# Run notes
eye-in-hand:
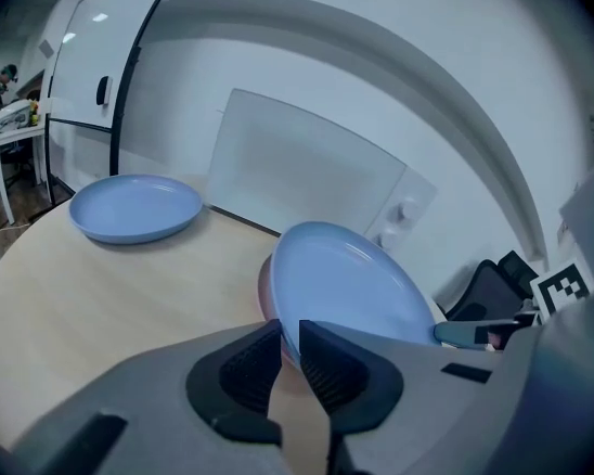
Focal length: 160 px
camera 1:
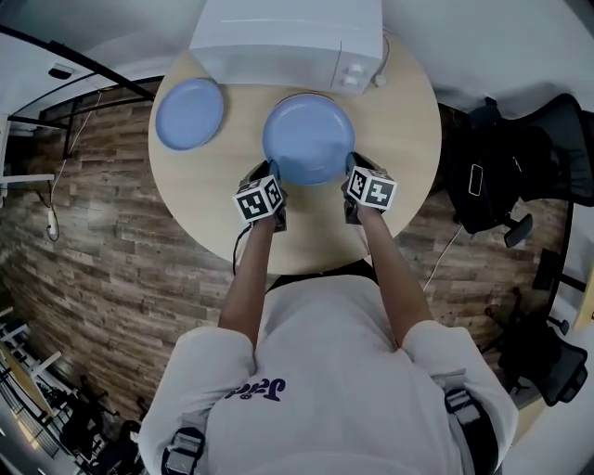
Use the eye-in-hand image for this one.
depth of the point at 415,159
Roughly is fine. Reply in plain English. 61 cm or so.
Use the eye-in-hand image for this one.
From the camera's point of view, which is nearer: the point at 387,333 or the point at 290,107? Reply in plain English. I'd say the point at 387,333.
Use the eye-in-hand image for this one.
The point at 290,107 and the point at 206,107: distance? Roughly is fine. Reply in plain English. Straight line: 62 cm.
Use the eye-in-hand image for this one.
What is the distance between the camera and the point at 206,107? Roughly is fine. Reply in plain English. Around 56 cm.
